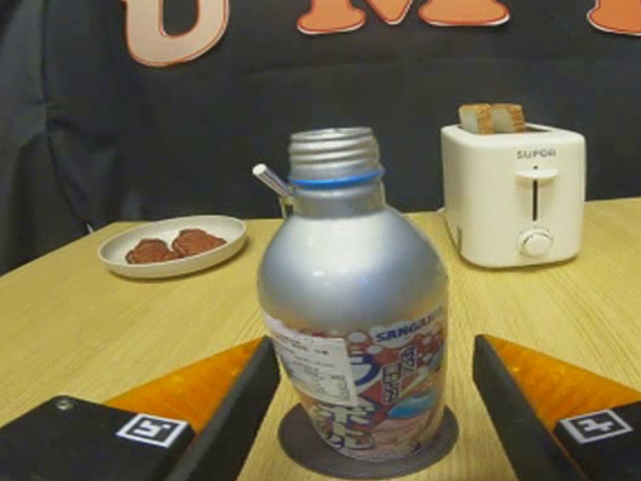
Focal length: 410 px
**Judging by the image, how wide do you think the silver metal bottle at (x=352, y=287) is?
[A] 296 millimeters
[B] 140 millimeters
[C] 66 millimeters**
C

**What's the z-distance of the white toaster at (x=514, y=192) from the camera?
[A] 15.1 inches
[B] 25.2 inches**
A

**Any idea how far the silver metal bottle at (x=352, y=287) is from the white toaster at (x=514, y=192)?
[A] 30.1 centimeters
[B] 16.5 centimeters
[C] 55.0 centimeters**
A

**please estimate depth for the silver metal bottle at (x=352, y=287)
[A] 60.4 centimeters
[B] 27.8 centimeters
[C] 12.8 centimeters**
C

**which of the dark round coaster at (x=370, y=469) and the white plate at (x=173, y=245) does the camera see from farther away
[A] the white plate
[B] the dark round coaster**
A

